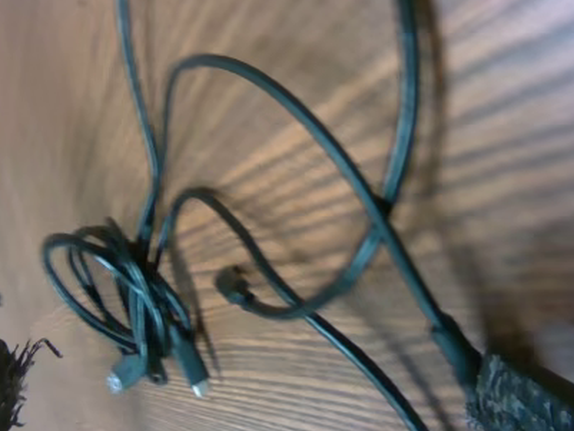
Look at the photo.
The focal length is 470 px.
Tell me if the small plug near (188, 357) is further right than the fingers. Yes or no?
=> no
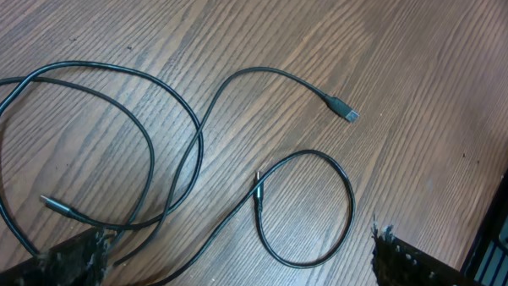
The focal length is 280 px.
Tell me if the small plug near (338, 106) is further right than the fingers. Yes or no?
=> yes
